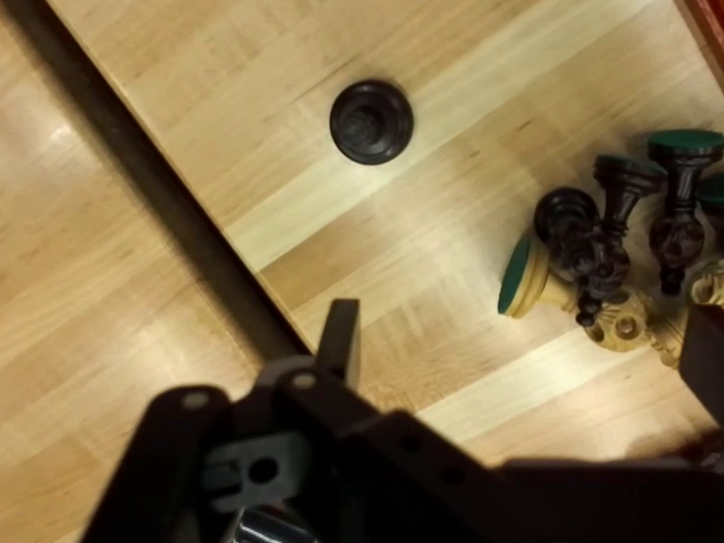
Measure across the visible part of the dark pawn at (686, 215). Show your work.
True span ≈ 5.4 cm
Edge pixels: (686, 129), (686, 266)
Span in pixels = 266 − 129 = 137 px
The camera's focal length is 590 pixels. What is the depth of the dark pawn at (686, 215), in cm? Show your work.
Distance from the camera = focal length × true span / span in pixels = 590 × 5.4 / 137 = 23.3 cm
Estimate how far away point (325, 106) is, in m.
0.267
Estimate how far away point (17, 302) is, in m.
0.324
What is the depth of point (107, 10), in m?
0.270
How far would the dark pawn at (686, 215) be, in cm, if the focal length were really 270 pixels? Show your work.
Distance from the camera = focal length × true span / span in pixels = 270 × 5.4 / 137 = 10.6 cm
